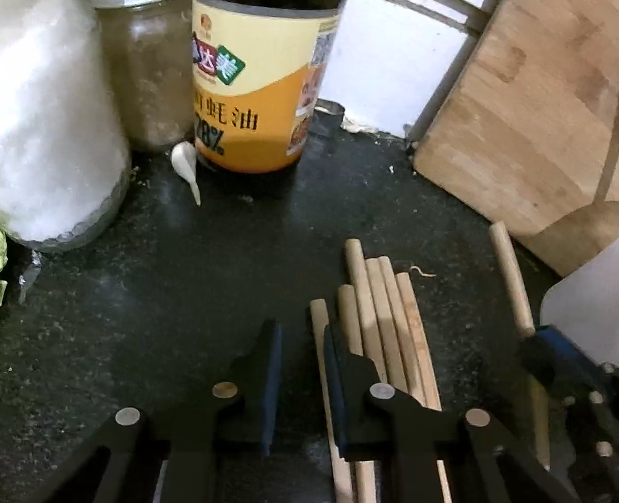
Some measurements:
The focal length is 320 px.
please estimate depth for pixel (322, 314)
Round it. The depth is 14 centimeters.
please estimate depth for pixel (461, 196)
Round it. The depth is 19 centimeters.
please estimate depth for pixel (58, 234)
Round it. The depth is 10 centimeters.
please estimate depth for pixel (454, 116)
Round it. The depth is 16 centimeters.
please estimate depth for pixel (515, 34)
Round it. The depth is 11 centimeters.
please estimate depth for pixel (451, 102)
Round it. The depth is 15 centimeters.
